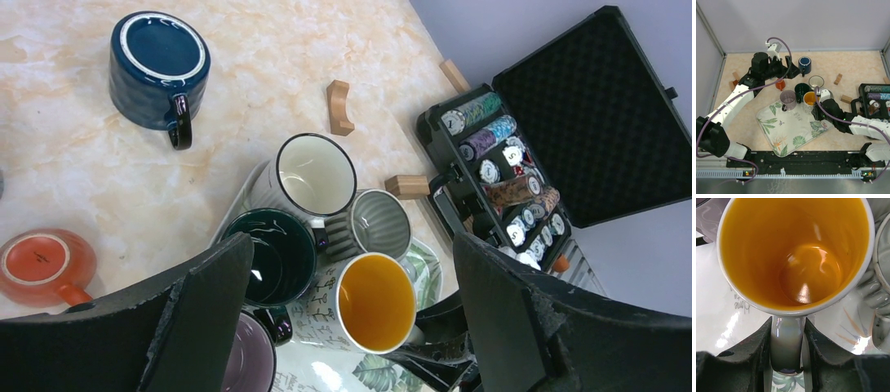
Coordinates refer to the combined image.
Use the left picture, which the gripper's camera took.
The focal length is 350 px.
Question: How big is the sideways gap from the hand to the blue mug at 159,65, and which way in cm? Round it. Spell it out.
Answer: Left: seventeen centimetres

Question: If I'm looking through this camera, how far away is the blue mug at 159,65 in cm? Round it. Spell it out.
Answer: Thirty-two centimetres

